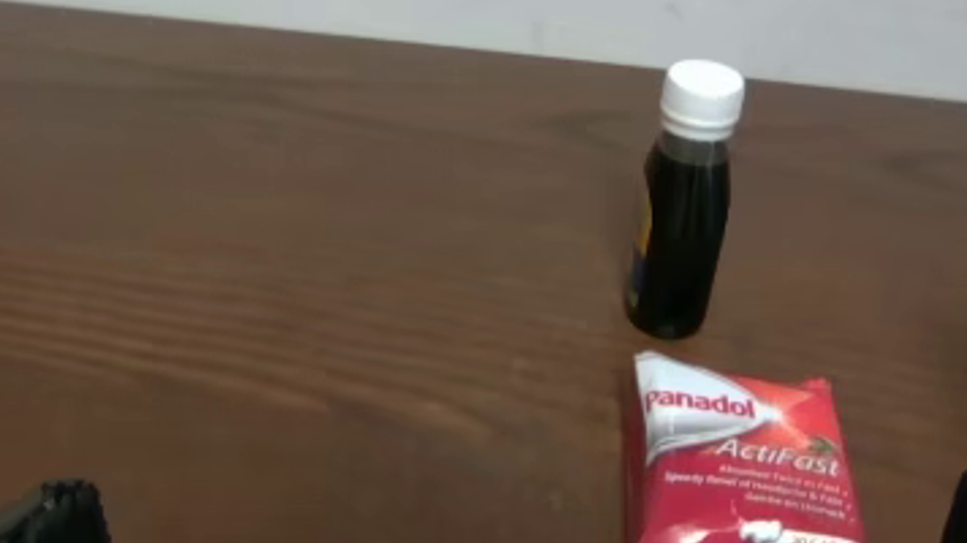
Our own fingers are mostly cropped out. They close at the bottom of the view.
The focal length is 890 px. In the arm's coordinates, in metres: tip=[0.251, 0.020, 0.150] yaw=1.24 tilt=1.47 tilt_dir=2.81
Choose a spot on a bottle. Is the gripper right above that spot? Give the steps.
Bottle: pixel (677, 245)
Where the gripper would land: below the image
Error right in the image ≈ 0.075 m
Error up in the image ≈ 0.222 m
Image right, in the arm's axes = (cos(yaw), sin(yaw)) = (cos(1.24), sin(1.24)) = (0.325, 0.946)
Image up, in the arm's axes = (-sin(yaw), cos(yaw)) = (-0.946, 0.325)
Move = error right × image right + error up × image up = 0.075 × (0.325, 0.946) + 0.222 × (-0.946, 0.325) = (-0.186, 0.143) m
Goal = tip + move = (0.251, 0.020) + (-0.186, 0.143) = (0.065, 0.163) m
Length of the move = √((-0.186)² + 0.143²) = 0.235 m
Lined up (within 0.02 m)? 0.235 ≥ 0.02, so no
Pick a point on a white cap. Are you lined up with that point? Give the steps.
White cap: pixel (702, 85)
Where the gripper would land: below the image
Error right in the image ≈ 0.074 m
Error up in the image ≈ 0.232 m
Image right, in the arm's axes = (cos(yaw), sin(yaw)) = (cos(1.24), sin(1.24)) = (0.325, 0.946)
Image up, in the arm's axes = (-sin(yaw), cos(yaw)) = (-0.946, 0.325)
Move = error right × image right + error up × image up = 0.074 × (0.325, 0.946) + 0.232 × (-0.946, 0.325) = (-0.195, 0.145) m
Goal = tip + move = (0.251, 0.020) + (-0.195, 0.145) = (0.056, 0.165) m
Length of the move = √((-0.195)² + 0.145²) = 0.243 m
Lined up (within 0.02 m)? 0.243 ≥ 0.02, so no
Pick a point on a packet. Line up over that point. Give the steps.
Packet: pixel (745, 519)
Where the gripper would land: below the image
Error right in the image ≈ 0.078 m
Error up in the image ≈ 0.104 m
Image right, in the arm's axes = (cos(yaw), sin(yaw)) = (cos(1.24), sin(1.24)) = (0.325, 0.946)
Image up, in the arm's axes = (-sin(yaw), cos(yaw)) = (-0.946, 0.325)
Move = error right × image right + error up × image up = 0.078 × (0.325, 0.946) + 0.104 × (-0.946, 0.325) = (-0.073, 0.108) m
Goal = tip + move = (0.251, 0.020) + (-0.073, 0.108) = (0.178, 0.128) m
Length of the move = √((-0.073)² + 0.108²) = 0.130 m
Lined up to begin with (within 0.02 m)? 0.130 ≥ 0.02, so no
